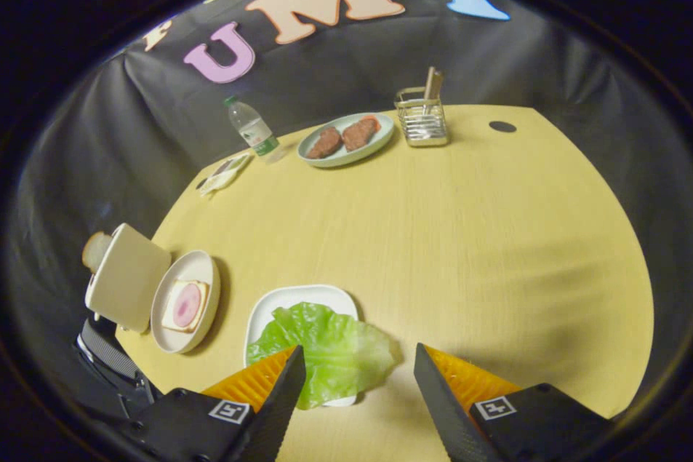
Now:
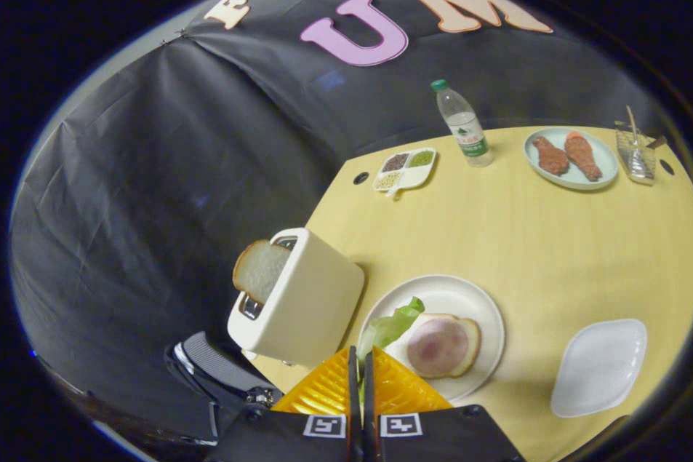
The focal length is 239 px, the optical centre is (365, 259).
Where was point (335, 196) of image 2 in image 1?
[182, 200]
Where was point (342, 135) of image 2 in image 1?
[200, 146]
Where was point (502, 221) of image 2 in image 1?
[257, 206]
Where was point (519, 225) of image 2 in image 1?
[266, 207]
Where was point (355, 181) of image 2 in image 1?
[198, 186]
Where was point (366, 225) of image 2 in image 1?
[186, 222]
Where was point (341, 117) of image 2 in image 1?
[198, 130]
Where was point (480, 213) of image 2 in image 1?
[246, 202]
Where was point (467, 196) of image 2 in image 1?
[246, 190]
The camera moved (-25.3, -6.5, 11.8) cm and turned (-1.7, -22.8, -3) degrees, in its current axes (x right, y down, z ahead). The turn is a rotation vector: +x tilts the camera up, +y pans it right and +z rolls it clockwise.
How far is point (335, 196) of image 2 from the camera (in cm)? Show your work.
In image 1: (182, 200)
Lens distortion: too large to triangulate
Depth by eye ~ 72.4 cm
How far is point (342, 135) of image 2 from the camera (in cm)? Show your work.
In image 1: (200, 146)
Lens distortion: too large to triangulate
Depth by eye ~ 79.8 cm
